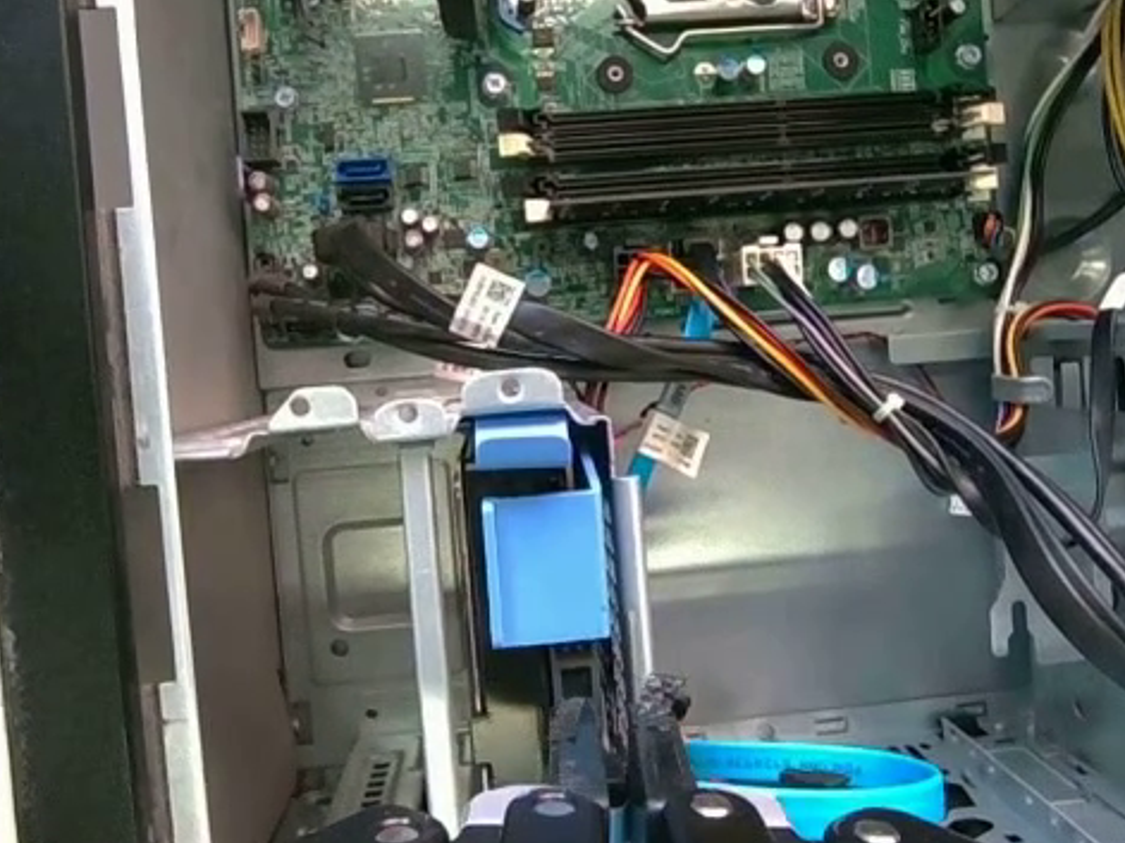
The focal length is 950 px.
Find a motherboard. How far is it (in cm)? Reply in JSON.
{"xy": [560, 29], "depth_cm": 30.8}
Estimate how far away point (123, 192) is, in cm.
15.0
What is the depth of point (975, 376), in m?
0.33
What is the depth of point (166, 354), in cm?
15.4
